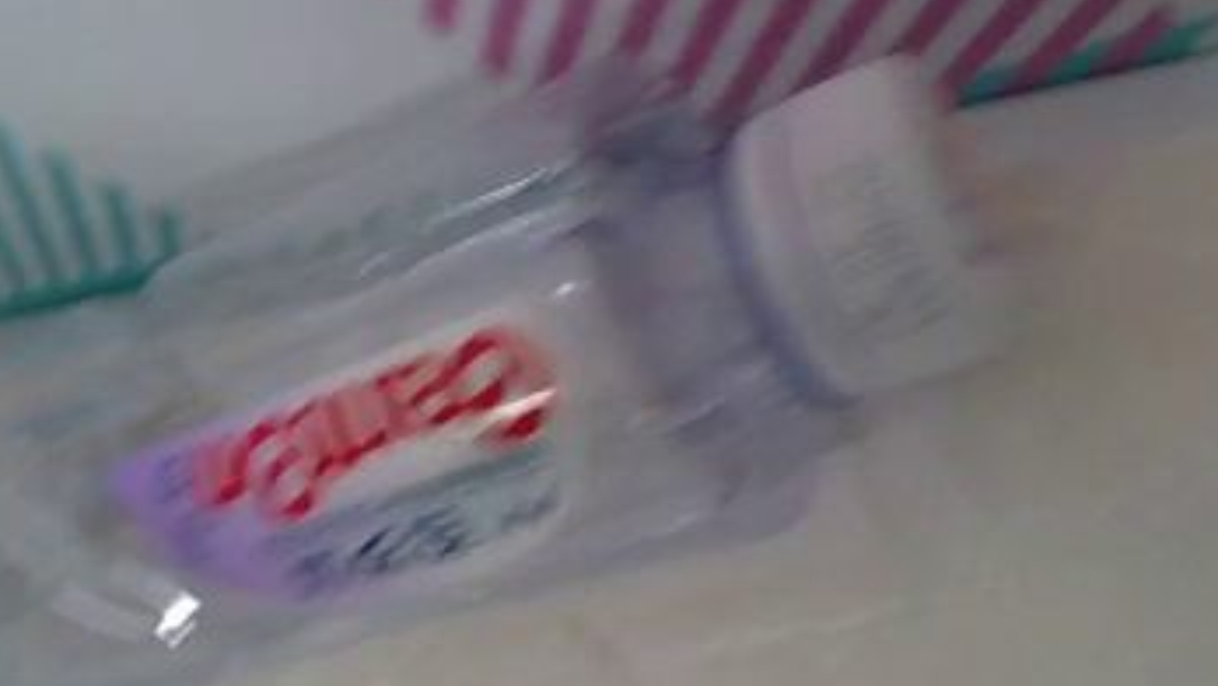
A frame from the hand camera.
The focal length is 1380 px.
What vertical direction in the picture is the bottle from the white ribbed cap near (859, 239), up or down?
down

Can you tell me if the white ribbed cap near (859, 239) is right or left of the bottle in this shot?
right

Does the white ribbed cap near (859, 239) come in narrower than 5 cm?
yep

